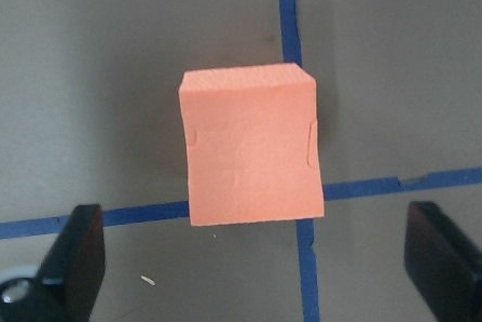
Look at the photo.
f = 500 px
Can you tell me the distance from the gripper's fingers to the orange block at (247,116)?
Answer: 72 millimeters
